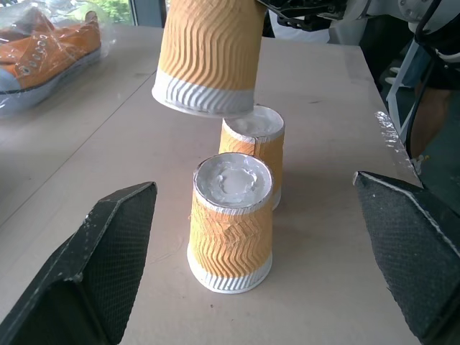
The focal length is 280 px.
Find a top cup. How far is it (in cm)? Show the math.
Pixel: (206, 72)
Opposite edges: (161, 50), (257, 61)
Size in pixels = sqrt((257 - 161)^2 + (61 - 50)^2) = 97 px
True size ≈ 6.2 cm
Depth = focal length * true size / size in pixels = 280 * 6.2 / 97 = 17.9 cm
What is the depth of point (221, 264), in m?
0.193
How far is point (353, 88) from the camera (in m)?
0.473
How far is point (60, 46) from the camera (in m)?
0.424
